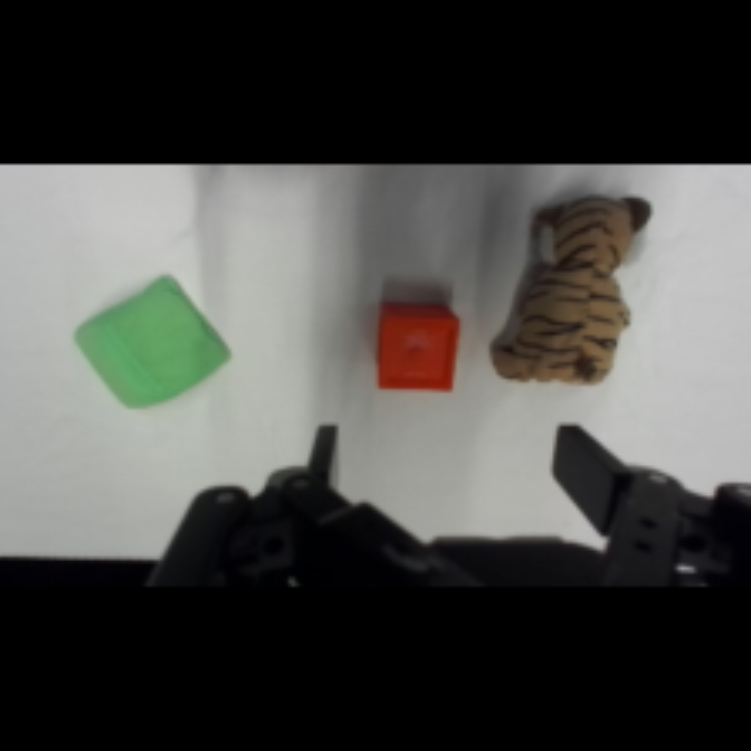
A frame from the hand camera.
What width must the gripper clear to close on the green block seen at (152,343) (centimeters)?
around 9.3 centimeters
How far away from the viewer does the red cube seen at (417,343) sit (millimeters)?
around 292 millimeters
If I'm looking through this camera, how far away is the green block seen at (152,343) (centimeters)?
around 31.3 centimeters
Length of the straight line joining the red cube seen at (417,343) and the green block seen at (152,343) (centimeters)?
around 20.3 centimeters
